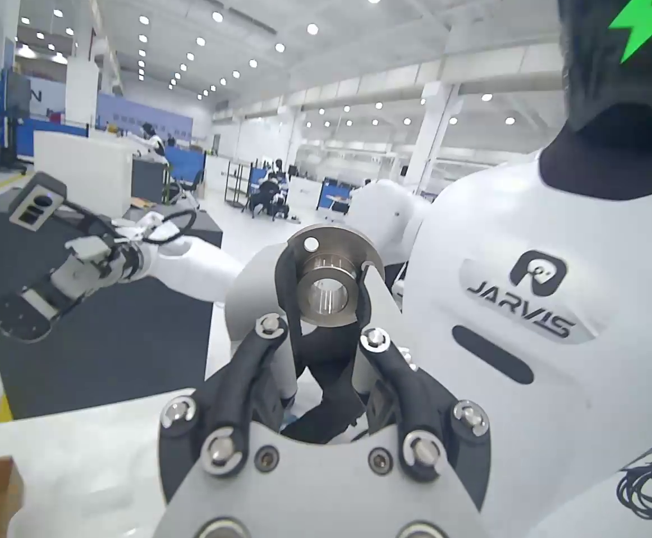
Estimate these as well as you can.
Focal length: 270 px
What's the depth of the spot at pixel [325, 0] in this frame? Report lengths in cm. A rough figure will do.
456
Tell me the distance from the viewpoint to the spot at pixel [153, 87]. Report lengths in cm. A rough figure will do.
632
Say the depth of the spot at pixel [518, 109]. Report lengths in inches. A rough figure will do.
188
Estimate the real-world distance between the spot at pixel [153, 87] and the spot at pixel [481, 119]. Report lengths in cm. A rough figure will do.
760
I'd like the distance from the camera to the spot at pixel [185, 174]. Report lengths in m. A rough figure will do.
4.39
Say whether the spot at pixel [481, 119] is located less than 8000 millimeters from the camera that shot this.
Yes
